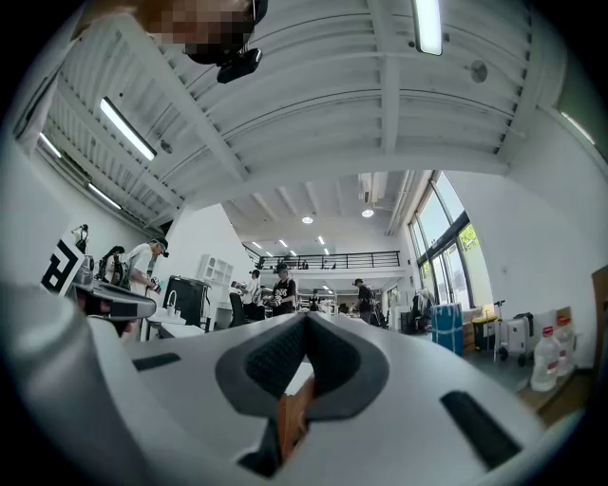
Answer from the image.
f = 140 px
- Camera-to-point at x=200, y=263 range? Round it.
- about 3.3 m
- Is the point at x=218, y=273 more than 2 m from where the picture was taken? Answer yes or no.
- yes
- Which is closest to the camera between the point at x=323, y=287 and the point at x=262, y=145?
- the point at x=262, y=145
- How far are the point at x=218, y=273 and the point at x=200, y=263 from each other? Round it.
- about 0.6 m
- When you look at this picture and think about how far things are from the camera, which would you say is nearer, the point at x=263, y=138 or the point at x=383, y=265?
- the point at x=263, y=138
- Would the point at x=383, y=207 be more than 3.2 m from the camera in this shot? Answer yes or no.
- yes
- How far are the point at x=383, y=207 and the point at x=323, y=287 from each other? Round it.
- about 4.6 m
